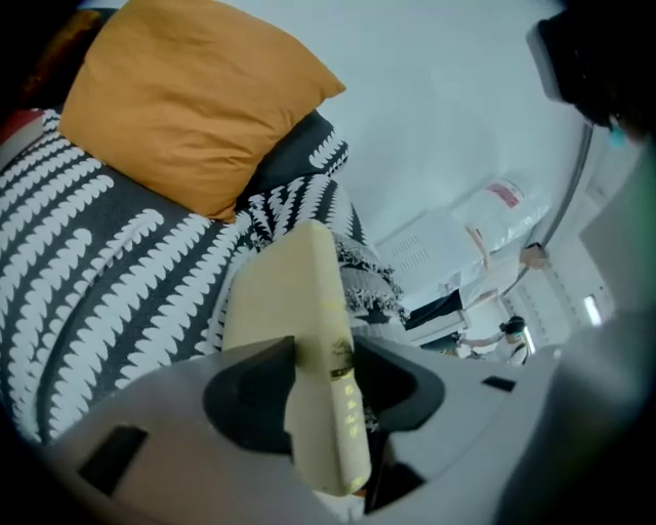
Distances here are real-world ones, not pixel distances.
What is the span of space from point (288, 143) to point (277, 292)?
35.2 centimetres

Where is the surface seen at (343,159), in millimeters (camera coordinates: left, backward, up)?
(-50, -425, 317)

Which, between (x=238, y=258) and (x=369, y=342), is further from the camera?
(x=238, y=258)

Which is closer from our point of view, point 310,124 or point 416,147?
point 310,124

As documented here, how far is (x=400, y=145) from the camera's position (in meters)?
0.401

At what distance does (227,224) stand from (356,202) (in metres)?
0.450

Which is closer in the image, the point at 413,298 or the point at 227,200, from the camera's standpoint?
the point at 227,200

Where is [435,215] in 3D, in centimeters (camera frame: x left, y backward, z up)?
(-43.4, -53.9, 18.7)

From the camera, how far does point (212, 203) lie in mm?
222

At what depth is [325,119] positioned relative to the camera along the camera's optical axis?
0.307 meters

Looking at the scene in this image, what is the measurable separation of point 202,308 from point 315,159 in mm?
390

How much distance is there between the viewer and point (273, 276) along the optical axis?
5.36 inches

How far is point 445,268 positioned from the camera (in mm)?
471

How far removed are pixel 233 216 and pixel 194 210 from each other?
7.7cm

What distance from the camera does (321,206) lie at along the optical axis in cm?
26.5

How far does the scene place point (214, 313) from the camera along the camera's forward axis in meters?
0.179

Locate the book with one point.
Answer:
(298, 309)

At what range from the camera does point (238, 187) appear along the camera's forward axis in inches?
9.44
